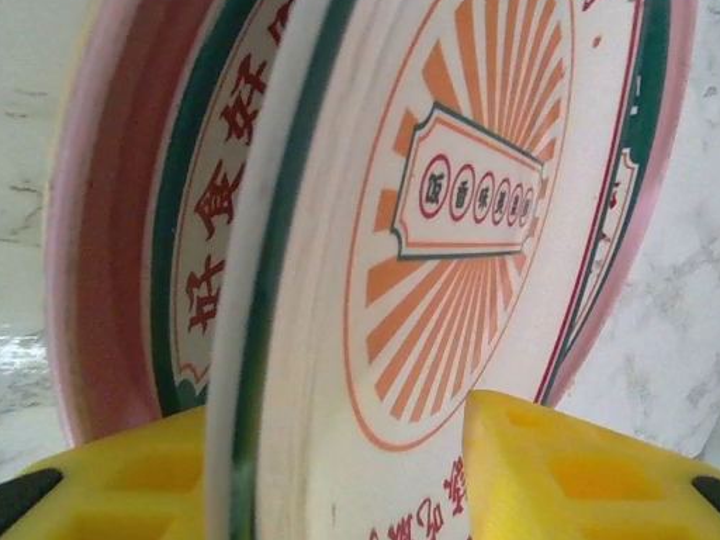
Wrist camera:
depth reading for the spot at pixel column 80, row 359 ... 8 centimetres
the spot at pixel column 59, row 225 → the pink-rimmed plate at pixel column 137, row 193 length ... 1 centimetre
camera depth of the spot at pixel column 573, row 224 ... 18 centimetres
deeper of the pink-rimmed plate at pixel column 137, row 193 and the spot at pixel column 404, row 471 ... The spot at pixel column 404, row 471
the spot at pixel column 484, row 533 depth (from camera) ... 8 centimetres
range to the spot at pixel column 59, row 225 ... 7 centimetres
distance from camera to the spot at pixel column 20, row 72 ... 9 centimetres
the spot at pixel column 42, row 481 distance to camera ... 6 centimetres
